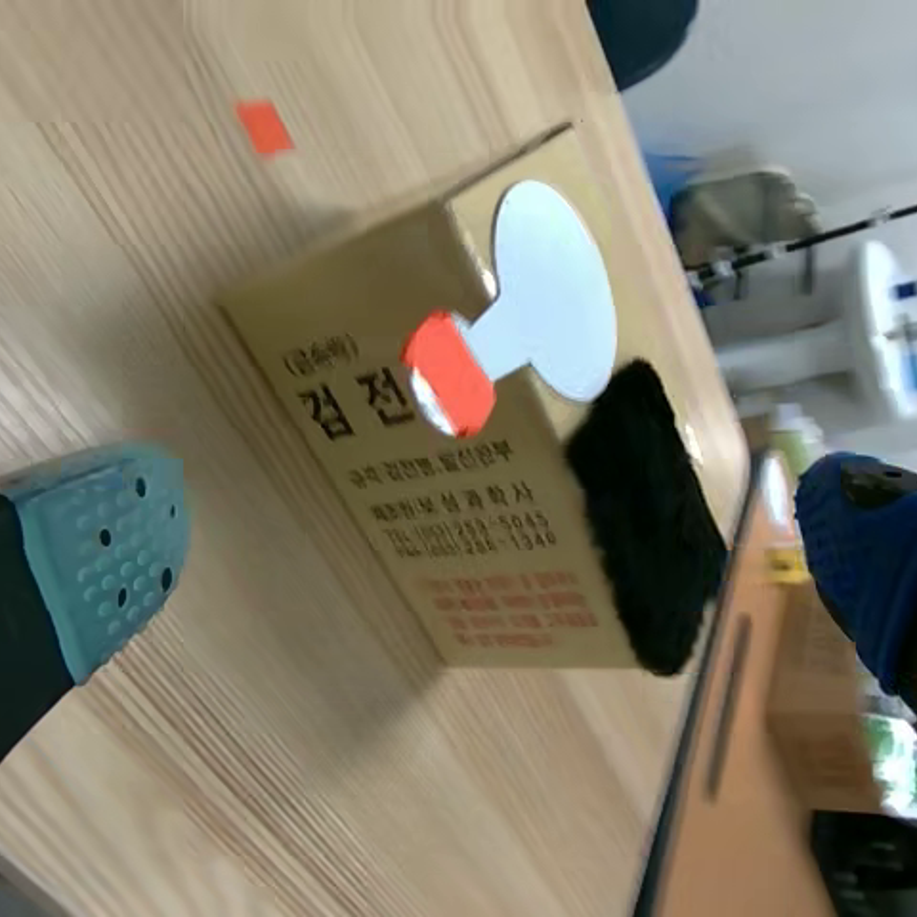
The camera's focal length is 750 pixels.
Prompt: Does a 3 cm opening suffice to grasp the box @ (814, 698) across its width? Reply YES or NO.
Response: NO

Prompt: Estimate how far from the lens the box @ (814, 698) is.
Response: Roughly 635 mm.

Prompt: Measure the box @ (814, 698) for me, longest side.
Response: 204 mm, roughly.

